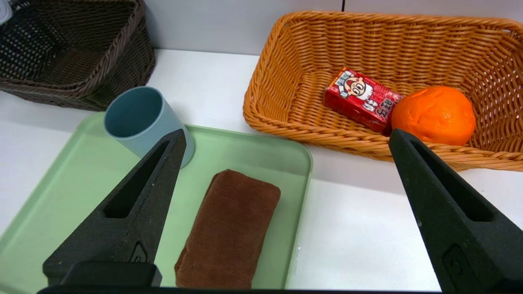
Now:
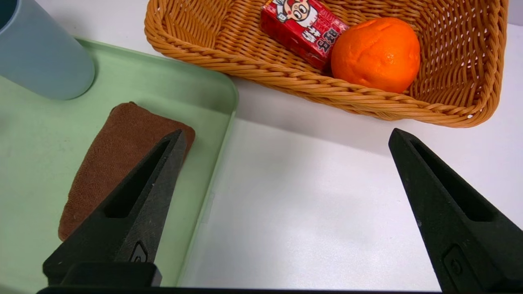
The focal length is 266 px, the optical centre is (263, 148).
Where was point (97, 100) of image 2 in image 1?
[195, 170]
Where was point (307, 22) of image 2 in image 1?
[364, 96]
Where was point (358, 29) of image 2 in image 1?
[414, 98]
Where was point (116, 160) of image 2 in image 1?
[224, 216]
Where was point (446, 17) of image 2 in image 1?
[489, 79]
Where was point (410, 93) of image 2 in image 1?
[470, 145]
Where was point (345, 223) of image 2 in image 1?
[430, 273]
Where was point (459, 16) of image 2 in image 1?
[502, 77]
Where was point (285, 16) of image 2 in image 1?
[346, 93]
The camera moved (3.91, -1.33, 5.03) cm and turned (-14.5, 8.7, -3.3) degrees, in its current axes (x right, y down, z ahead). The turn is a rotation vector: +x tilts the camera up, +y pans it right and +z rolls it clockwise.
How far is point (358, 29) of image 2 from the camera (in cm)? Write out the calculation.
Match in image 1: (414, 98)
Lens distortion: small
Without the rotation = (414, 98) rotated by (14.5, -8.7, 3.3) degrees = (378, 38)
Parallax in x = 378 - 358 = 20 px
Pixels from centre = 378 - 263 = 115 px
Depth = (focal length · move right - pixels from centre · move ahead) / parallax = (266 · 3.91 - 115 · 5.03) / 20 = (1040.06 - 578.45) / 20 = 461.61 / 20 = 23.1 cm
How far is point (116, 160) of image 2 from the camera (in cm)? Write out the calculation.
Match in image 1: (224, 216)
Lens distortion: small
Without the rotation = (224, 216) rotated by (14.5, -8.7, 3.3) degrees = (181, 145)
Parallax in x = 181 - 116 = 65 px
Pixels from centre = 181 - 263 = -82 px
Depth = (focal length · move right - pixels from centre · move ahead) / parallax = (266 · 3.91 - (-82) · 5.03) / 65 = (1040.06 - (-412.46)) / 65 = 1452.52 / 65 = 22.3 cm
